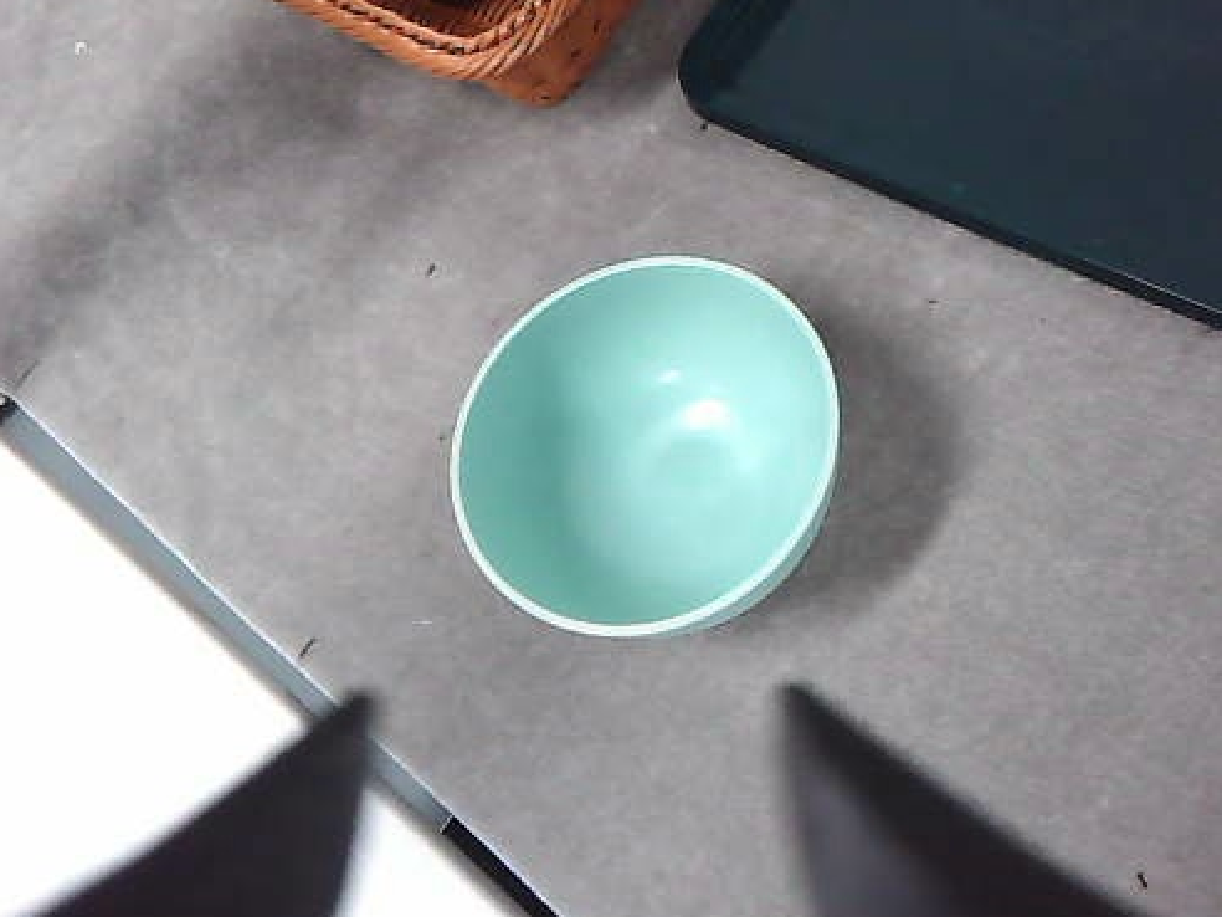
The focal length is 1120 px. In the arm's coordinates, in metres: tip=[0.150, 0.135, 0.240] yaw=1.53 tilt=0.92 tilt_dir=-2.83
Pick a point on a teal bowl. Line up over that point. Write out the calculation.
Teal bowl: at (647, 433)
Where the gripper would land: (902, 910)
Gap right in the picture ≈ -0.062 m
Gap up in the picture ≈ 0.148 m
Picture right, in the arm's axes = (cos(yaw), sin(yaw)) = (cos(1.53), sin(1.53)) = (0.041, 0.999)
Picture up, in the arm's axes = (-sin(yaw), cos(yaw)) = (-0.999, 0.041)
Move = gap right × picture right + gap up × picture up = -0.062 × (0.041, 0.999) + 0.148 × (-0.999, 0.041) = (-0.150, -0.056) m
New position = tip + move = (0.150, 0.135) + (-0.150, -0.056) = (0.000, 0.079) m
Distance to move = √((-0.150)² + (-0.056)²) = 0.160 m
Lined up before moving (within 0.02 m)? 0.160 ≥ 0.02, so no
